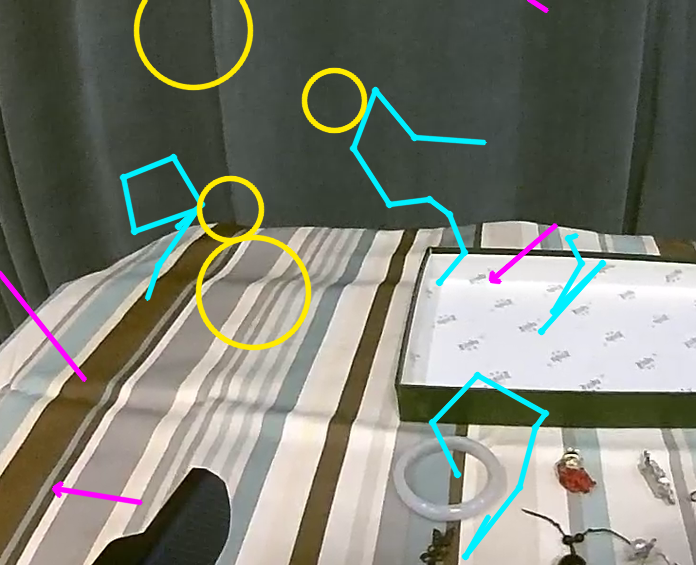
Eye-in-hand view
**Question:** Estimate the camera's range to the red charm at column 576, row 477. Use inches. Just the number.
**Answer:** 13.1

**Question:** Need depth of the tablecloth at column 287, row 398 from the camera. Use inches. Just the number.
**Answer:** 17.5

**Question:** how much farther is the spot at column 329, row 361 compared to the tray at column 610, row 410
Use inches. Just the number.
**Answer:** 4.6

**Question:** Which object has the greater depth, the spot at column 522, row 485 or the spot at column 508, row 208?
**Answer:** spot at column 508, row 208

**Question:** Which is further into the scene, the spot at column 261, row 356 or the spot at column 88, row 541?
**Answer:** spot at column 261, row 356

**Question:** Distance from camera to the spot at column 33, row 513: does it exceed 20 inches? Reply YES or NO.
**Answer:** NO

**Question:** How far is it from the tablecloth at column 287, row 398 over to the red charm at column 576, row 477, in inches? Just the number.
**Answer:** 8.8

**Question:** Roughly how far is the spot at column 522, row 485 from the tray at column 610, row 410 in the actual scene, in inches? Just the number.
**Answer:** 3.3

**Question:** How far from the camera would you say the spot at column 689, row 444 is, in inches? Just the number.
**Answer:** 13.6

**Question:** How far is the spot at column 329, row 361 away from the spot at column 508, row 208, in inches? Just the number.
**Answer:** 20.9

